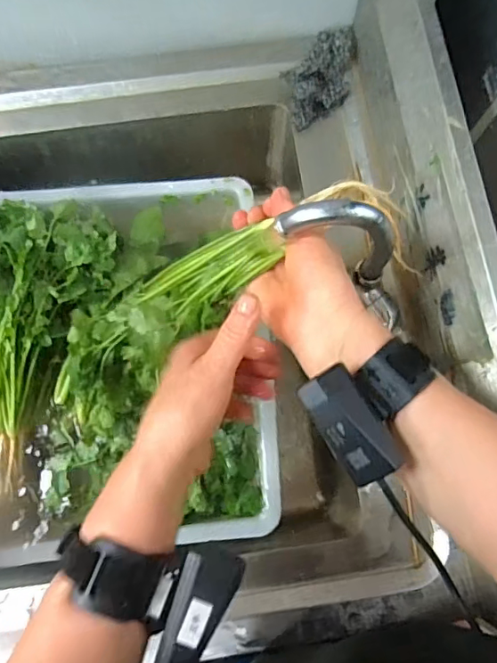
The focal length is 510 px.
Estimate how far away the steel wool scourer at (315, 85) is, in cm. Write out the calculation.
Edges: (351, 26), (297, 131)
Actual size ≈ 12.6 cm
Apparent size = √((351 - 297)² + (131 - 26)²) = 118 px
Depth = focal length × actual size / apparent size = 510 × 12.6 / 118 = 54.5 cm
